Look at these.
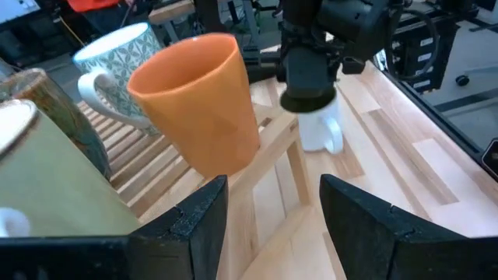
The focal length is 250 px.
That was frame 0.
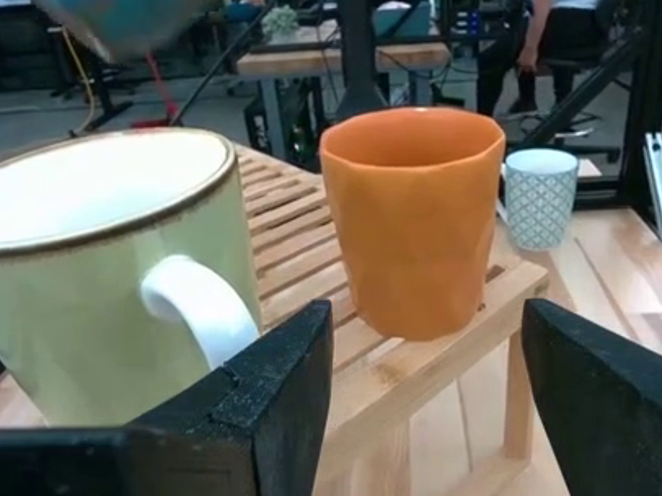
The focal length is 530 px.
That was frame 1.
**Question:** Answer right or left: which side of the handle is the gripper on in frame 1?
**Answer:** right

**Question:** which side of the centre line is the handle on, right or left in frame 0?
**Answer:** right

